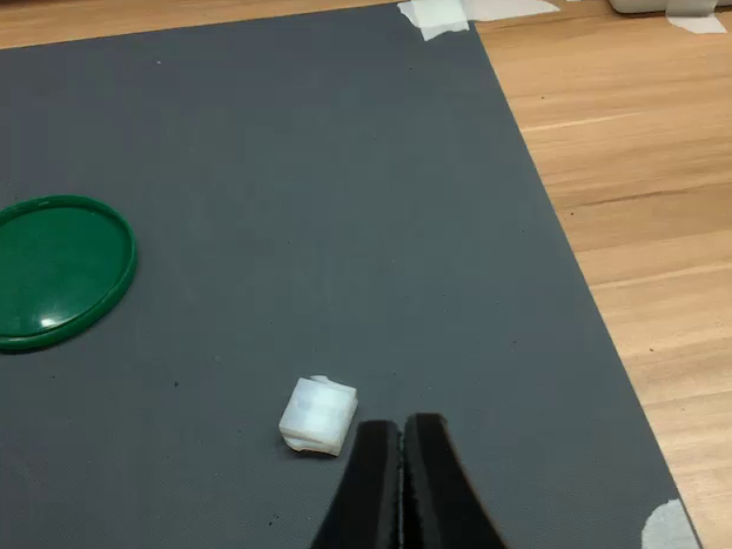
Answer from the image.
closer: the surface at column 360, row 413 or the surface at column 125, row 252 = surface at column 360, row 413
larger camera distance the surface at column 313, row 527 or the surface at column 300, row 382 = surface at column 300, row 382
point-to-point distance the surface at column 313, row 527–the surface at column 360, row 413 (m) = 0.11
